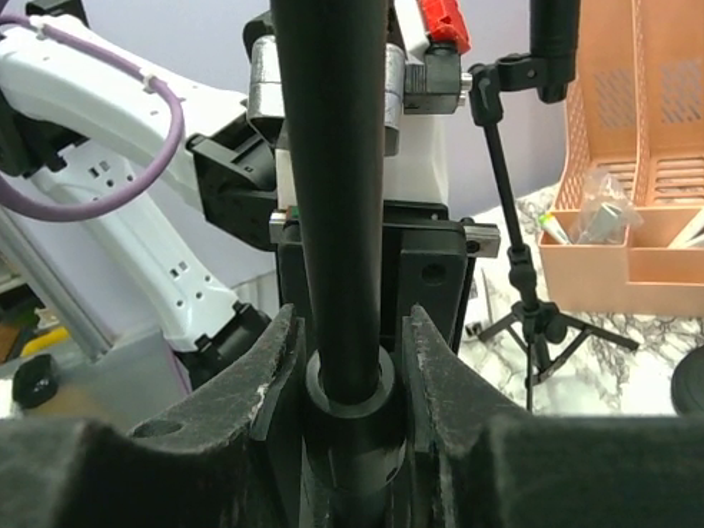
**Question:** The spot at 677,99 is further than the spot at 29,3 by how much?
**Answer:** ~29.3 centimetres

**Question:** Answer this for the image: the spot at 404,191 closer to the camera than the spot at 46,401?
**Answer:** yes

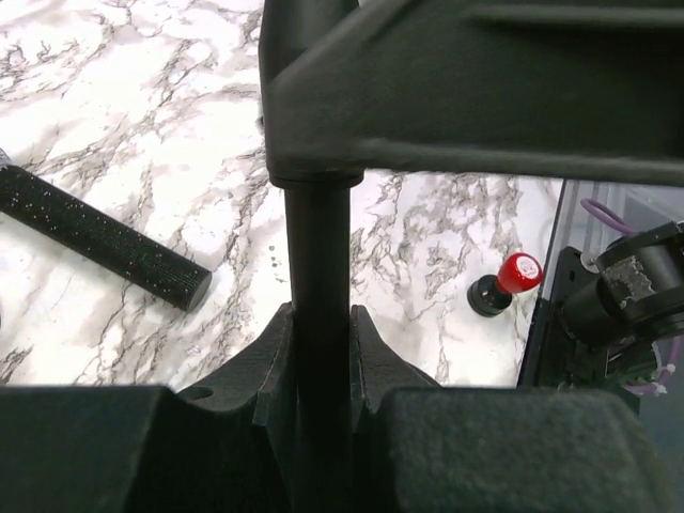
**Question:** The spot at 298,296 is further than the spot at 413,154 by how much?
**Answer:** ~4.5 centimetres

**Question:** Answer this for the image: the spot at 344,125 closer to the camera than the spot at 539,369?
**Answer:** yes

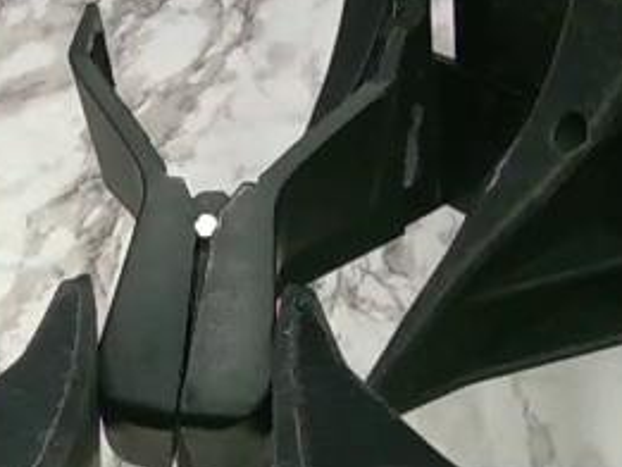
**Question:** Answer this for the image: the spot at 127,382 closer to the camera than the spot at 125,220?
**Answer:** yes

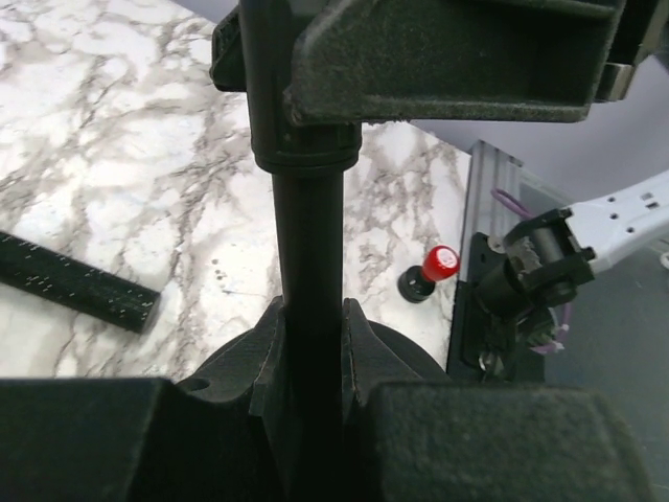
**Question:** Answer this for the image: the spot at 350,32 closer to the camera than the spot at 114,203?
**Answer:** yes

